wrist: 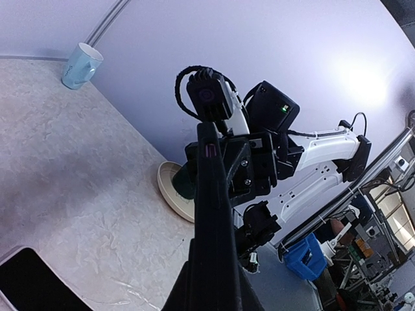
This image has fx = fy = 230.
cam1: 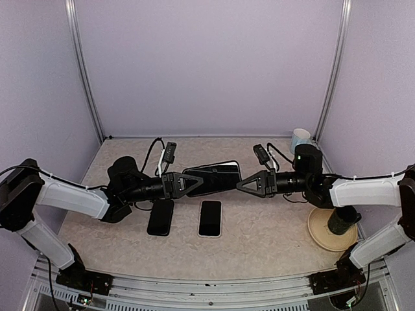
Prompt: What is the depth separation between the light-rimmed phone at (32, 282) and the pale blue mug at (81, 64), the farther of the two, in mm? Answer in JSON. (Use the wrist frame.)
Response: {"answer_mm": 306}

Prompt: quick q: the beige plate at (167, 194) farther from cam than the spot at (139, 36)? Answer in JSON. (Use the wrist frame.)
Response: {"answer": false}

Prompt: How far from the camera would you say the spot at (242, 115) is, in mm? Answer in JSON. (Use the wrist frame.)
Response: {"answer_mm": 246}

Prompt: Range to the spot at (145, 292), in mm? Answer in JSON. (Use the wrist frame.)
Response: {"answer_mm": 295}

